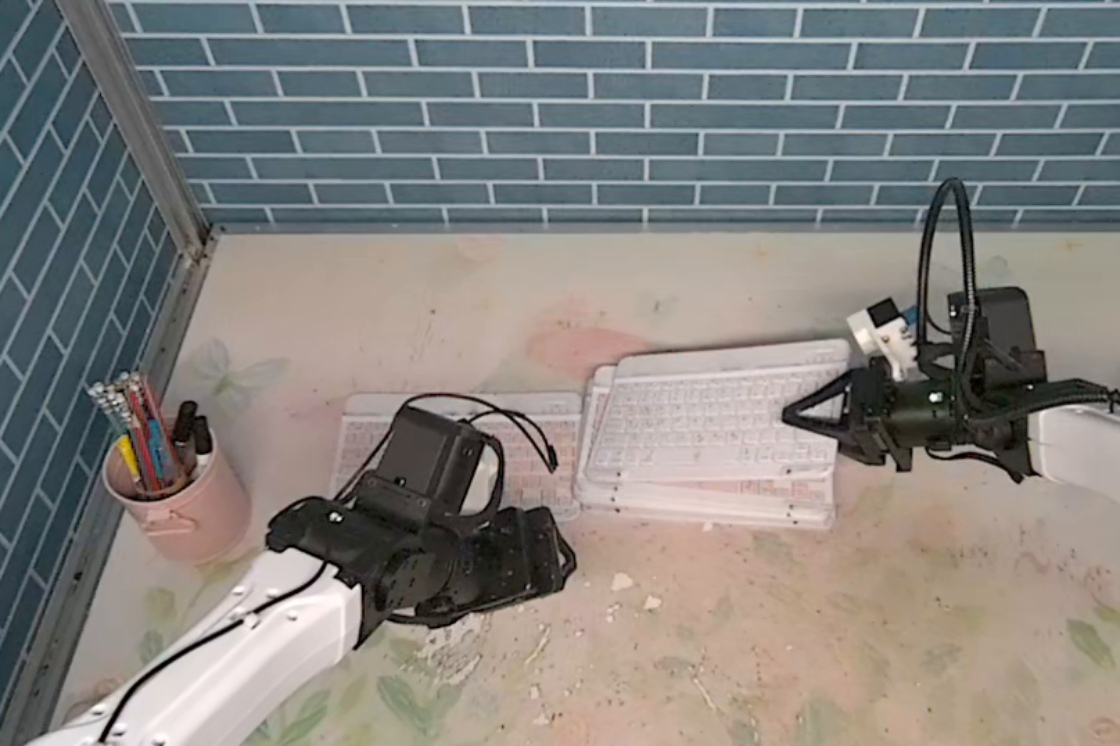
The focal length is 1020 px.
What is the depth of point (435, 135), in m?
1.17
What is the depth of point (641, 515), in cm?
98.9
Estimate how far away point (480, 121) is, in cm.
114.4
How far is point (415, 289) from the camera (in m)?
1.18
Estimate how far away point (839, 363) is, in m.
0.95
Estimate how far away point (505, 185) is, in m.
1.23
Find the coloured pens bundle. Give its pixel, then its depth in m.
(161, 458), 0.889 m
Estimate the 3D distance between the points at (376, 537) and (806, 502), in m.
0.49
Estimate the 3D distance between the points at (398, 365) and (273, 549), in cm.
53.8
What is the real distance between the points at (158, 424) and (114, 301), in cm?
29.4
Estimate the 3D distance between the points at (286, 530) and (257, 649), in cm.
9.2
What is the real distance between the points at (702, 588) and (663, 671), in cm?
8.5
